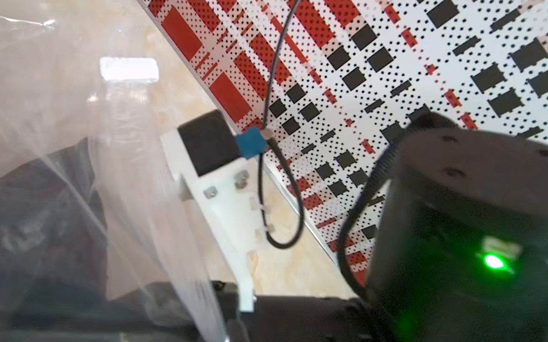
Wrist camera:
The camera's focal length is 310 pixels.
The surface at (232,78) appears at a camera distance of 0.442 m.
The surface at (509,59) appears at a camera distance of 0.348 m.
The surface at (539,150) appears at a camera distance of 0.109 m.
